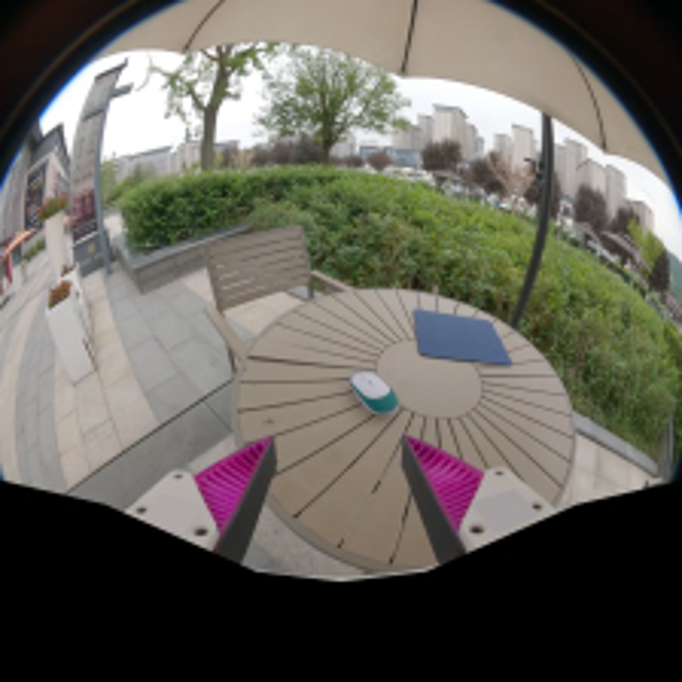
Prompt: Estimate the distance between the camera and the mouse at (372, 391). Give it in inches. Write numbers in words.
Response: eighteen inches

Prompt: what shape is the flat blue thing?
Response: it's a rectangle.

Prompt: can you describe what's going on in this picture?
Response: it's an outdoor patio with a wooden-looking table, a slatted chair and a parasol above. a computer mouse and a flat blue mat sit on the table, with the gripper's two pink-lined fingers in front. behind are green bushes, some trees and a bunch of tall buildings.

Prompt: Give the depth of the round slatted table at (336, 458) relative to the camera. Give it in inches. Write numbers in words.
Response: fifteen inches

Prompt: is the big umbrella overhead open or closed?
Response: it's open

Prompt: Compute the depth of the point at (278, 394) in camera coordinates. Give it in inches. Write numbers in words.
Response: eighteen inches

